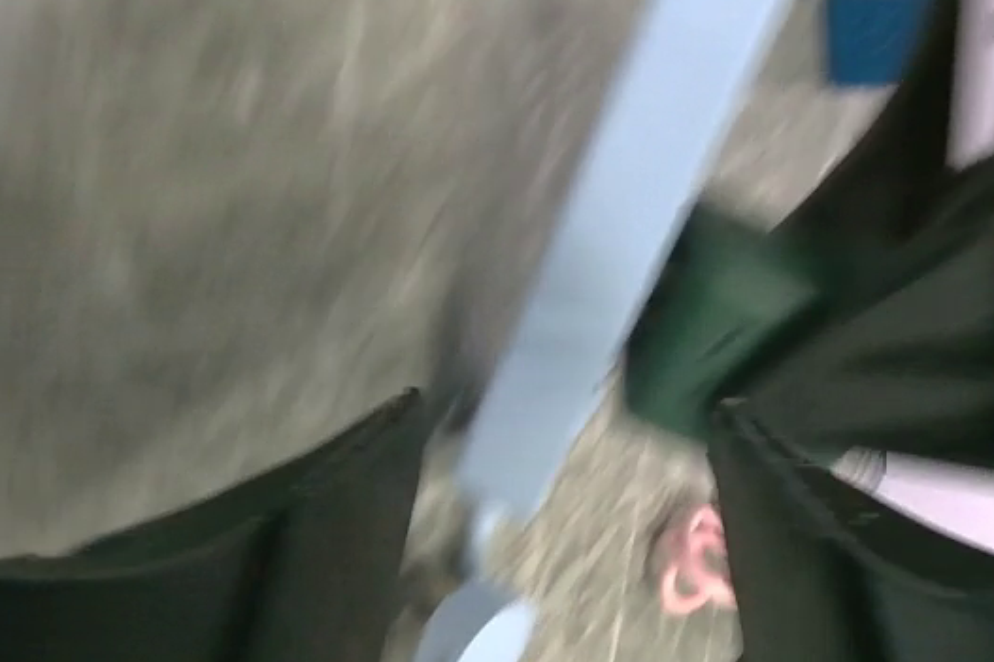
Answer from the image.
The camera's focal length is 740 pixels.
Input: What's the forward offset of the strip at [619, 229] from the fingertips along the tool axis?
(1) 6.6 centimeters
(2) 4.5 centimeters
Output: 2
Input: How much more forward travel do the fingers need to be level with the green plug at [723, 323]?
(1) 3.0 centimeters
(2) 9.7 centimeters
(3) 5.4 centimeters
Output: 1
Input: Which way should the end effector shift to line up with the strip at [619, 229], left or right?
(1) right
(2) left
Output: 1
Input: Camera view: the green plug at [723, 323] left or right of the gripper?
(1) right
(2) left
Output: 1
